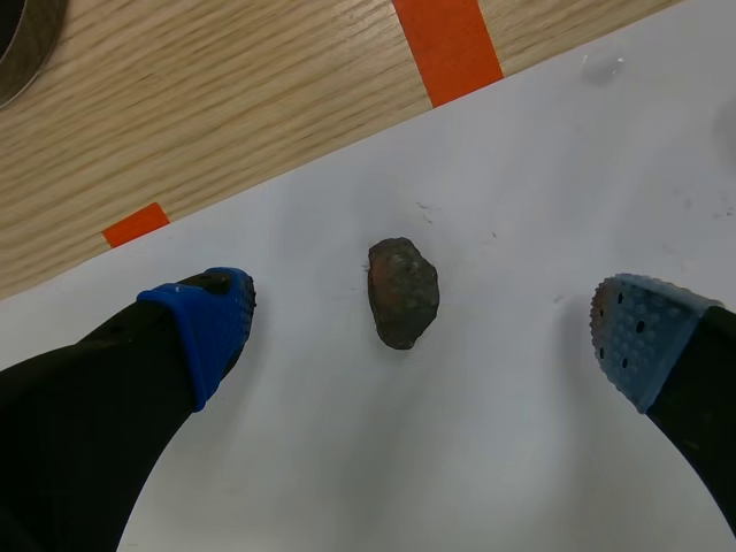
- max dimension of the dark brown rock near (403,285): 3.0cm
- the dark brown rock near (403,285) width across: 1.9cm
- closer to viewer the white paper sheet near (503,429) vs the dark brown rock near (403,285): The dark brown rock
